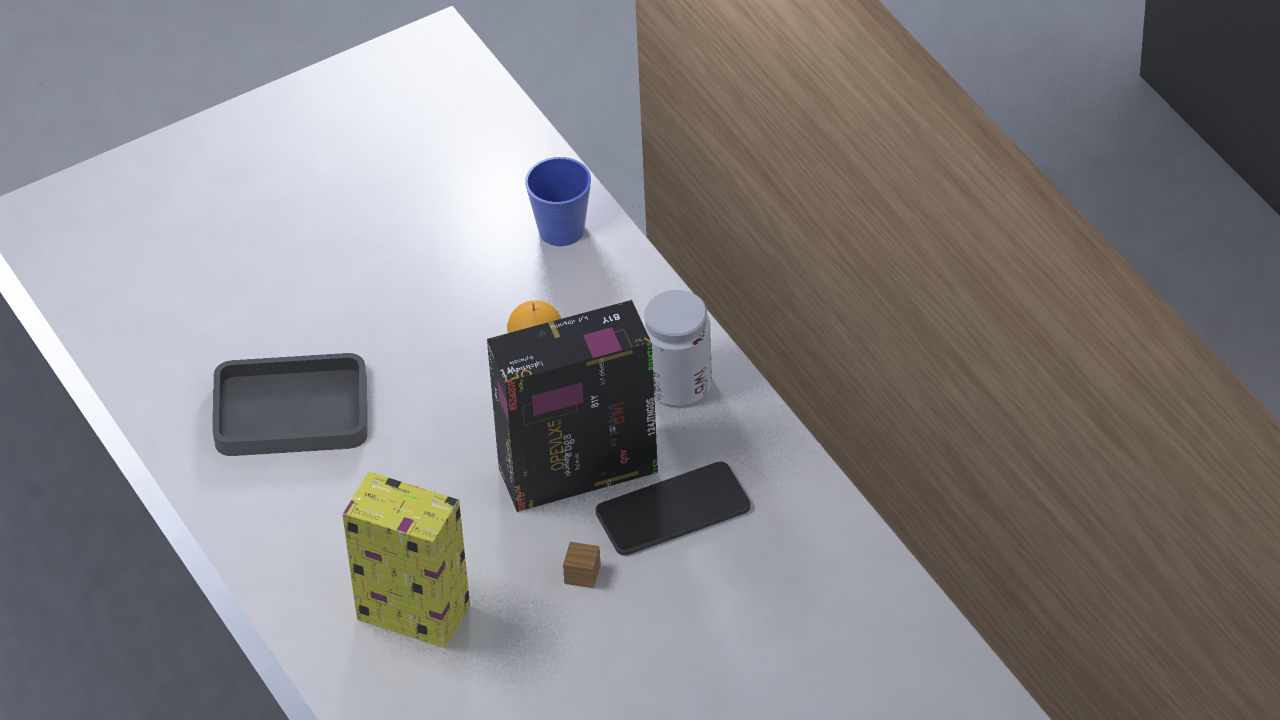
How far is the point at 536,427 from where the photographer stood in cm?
412.8

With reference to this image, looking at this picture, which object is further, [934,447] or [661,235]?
[661,235]

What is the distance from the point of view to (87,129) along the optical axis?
5657 mm

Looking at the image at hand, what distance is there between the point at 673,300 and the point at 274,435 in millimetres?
444

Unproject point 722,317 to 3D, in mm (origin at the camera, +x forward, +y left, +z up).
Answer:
(5100, -104, 54)

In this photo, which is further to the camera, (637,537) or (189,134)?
(189,134)

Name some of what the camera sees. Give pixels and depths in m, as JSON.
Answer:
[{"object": "cube", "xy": [581, 564], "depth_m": 4.124}, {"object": "jar", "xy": [679, 346], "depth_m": 4.233}]

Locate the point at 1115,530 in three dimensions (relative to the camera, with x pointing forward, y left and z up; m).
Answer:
(4.311, -0.507, -0.182)

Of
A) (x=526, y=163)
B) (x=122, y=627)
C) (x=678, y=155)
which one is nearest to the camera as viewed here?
(x=122, y=627)

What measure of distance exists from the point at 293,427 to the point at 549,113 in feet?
4.69

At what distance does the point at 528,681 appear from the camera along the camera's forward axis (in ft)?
13.34

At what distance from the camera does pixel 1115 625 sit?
14.478 ft

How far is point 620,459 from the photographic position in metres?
4.21

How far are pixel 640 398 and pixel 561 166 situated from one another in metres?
0.41

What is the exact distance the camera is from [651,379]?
4133mm

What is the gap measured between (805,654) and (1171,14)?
1.71 m

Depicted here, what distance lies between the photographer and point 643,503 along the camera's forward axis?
4206 millimetres

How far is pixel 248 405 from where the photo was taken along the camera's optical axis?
432.3cm
